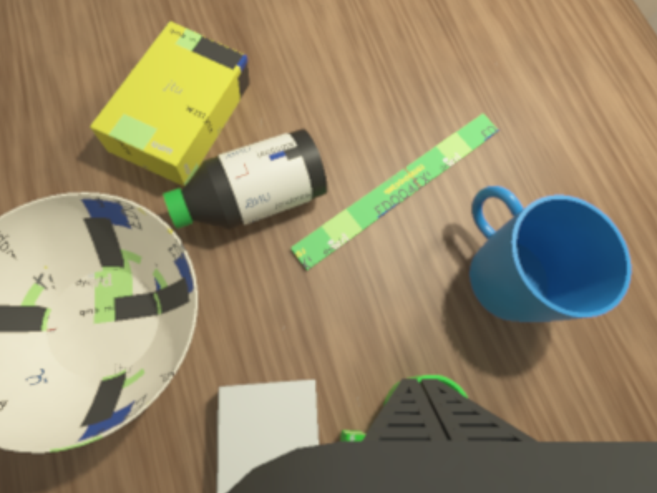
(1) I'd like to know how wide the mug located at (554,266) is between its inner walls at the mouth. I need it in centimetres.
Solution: 8 centimeters
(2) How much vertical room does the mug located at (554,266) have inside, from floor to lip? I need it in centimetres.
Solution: 9 centimeters
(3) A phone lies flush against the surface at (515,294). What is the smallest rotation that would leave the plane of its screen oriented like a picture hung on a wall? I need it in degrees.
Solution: 3°
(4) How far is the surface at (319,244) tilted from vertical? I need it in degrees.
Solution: 89°
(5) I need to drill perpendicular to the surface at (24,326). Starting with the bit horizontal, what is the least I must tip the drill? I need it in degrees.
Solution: 40°
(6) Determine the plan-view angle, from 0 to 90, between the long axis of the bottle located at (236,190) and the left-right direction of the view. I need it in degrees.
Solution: 24°
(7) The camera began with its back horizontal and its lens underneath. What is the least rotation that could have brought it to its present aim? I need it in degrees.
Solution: 17°
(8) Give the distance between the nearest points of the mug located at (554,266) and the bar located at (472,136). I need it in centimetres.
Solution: 5 centimeters
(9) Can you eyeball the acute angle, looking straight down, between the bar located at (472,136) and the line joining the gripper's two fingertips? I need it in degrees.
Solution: 38°
